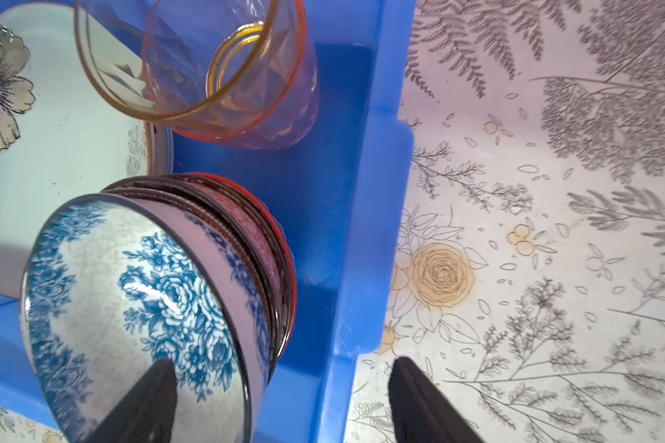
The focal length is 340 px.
Relative to my fingers, the blue-white bowl at <140, 310> is on my left.
The approach depth from the fingertips to the blue-white bowl at <140, 310> is about 3 in.
